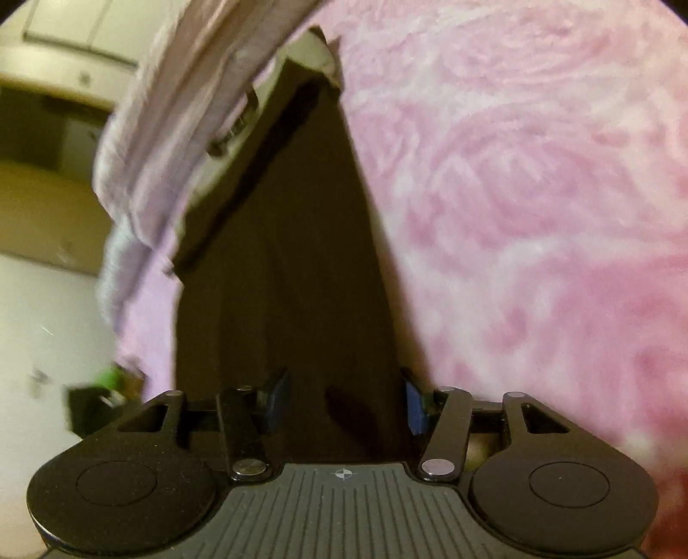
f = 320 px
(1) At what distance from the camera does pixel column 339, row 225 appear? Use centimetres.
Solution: 19.5 centimetres
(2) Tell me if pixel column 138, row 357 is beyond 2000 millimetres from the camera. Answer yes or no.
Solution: no
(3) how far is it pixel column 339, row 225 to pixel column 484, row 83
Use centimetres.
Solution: 12.9 centimetres
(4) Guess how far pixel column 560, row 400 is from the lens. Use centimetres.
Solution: 9.1 centimetres
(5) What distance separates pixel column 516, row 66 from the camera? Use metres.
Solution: 0.127 metres
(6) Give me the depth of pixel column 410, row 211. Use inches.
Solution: 6.7 inches
